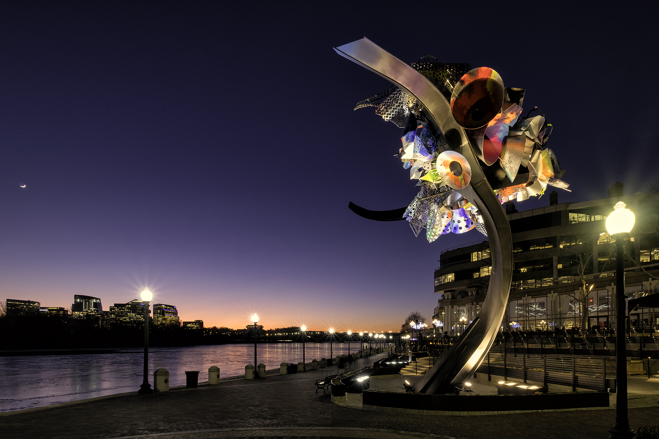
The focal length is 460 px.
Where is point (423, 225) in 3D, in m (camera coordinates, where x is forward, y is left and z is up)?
(12.76, -2.62, -0.18)

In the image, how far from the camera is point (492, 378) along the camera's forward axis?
19062 millimetres

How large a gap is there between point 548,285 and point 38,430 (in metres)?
64.6

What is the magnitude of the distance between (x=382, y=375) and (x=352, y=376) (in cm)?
360

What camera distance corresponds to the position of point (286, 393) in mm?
18203

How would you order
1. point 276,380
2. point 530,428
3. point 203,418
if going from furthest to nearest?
point 276,380
point 203,418
point 530,428

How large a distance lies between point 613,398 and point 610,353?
1400 cm

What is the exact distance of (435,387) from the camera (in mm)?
12297

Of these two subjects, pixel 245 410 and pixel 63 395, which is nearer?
pixel 245 410

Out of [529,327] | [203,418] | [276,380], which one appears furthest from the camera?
[529,327]

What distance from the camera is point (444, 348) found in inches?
1539

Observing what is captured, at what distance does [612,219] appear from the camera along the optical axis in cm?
774

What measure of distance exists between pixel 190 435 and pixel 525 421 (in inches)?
308

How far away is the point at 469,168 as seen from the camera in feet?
34.6

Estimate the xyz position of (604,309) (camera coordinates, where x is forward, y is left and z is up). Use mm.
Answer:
(56531, -34076, -11195)

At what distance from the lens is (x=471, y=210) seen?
12.7 m

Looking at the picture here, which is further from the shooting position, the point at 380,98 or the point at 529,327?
the point at 529,327

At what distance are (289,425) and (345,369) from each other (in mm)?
23893

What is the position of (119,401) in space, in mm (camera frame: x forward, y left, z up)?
(15477, 7136, -6182)

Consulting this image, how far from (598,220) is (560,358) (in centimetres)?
5378

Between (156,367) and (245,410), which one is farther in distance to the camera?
(156,367)

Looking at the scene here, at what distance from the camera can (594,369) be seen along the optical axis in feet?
45.7

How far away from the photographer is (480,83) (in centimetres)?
972
